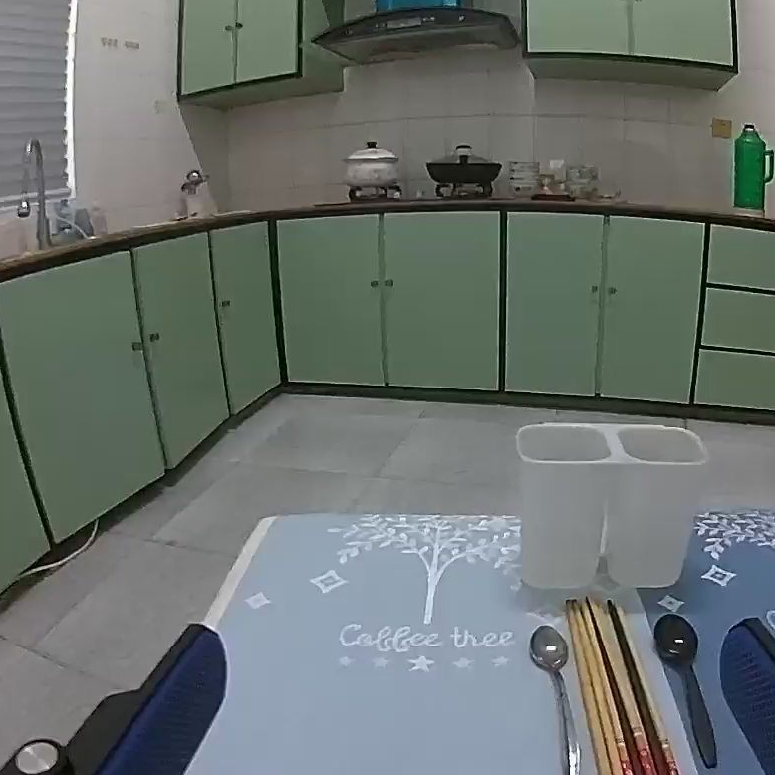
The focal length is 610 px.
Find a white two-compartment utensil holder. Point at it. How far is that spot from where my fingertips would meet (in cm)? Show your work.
Where the fingertips would meet: pixel (473, 608), depth ≈ 13.1 cm
White two-compartment utensil holder: pixel (610, 508), depth ≈ 47.2 cm
Ahead = object depth - fingertip depth = 47.2 - 13.1 = 34.1 cm
Right of the fingertips ≈ 10.7 cm
Down from the fingertips ≈ 1.2 cm
Total distance = √(ahead² + right² + down²) = √(34.1² + 10.7² + 1.2²) = 35.8 cm
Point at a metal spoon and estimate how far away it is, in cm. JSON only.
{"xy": [560, 704], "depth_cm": 38.1}
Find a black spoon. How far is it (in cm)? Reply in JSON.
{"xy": [686, 684], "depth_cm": 39.0}
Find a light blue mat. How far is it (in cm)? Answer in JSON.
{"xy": [376, 769], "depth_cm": 33.3}
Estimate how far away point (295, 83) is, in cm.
221.0
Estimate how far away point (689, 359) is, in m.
2.151
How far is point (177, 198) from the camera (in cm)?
233.8
